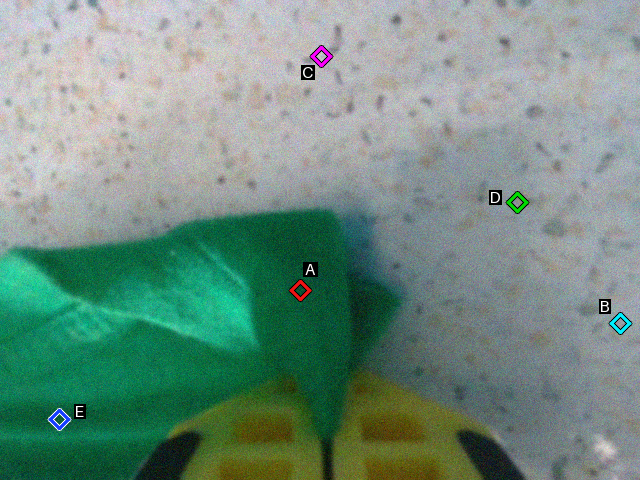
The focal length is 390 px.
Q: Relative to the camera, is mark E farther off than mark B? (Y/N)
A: Y
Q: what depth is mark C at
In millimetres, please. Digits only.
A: 84
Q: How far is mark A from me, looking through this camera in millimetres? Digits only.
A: 91
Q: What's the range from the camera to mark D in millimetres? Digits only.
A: 77
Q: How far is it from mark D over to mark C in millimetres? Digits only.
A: 51
